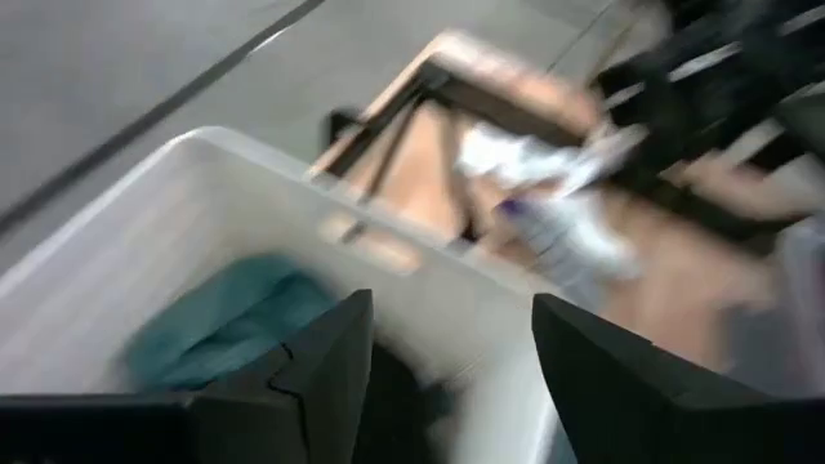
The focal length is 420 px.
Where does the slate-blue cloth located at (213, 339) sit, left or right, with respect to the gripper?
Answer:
left
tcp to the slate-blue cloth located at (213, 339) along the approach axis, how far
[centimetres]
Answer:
21.4
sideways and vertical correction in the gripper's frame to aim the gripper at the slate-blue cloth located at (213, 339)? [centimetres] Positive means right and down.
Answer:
[-18.9, 15.4]
